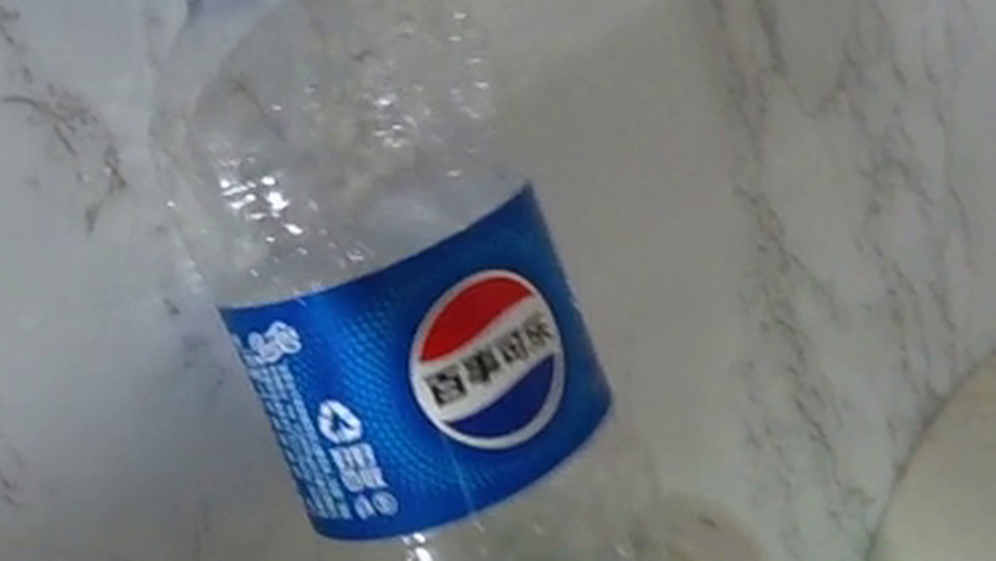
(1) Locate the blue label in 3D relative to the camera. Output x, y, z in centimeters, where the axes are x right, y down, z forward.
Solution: (-0.5, 2.0, 15.4)
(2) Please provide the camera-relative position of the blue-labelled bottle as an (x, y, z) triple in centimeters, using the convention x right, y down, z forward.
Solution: (-1.3, 0.2, 15.1)
